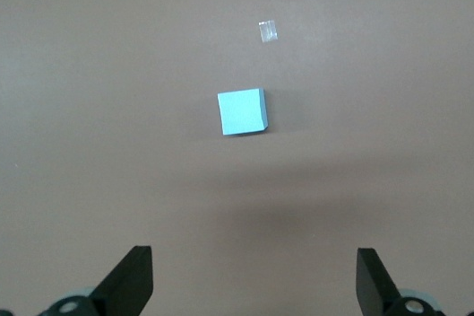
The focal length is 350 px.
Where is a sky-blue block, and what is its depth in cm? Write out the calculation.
Pixel: (241, 110)
Opposite edges: (240, 91), (245, 133)
Size in the image = √((245 - 240)² + (133 - 91)²) = 42 px
Physical size ≈ 6.2 cm
Distance = focal length × physical size / size in the image = 350 × 6.2 / 42 = 51.7 cm
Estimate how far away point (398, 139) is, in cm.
53.8
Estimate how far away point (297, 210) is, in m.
0.558
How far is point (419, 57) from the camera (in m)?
0.525
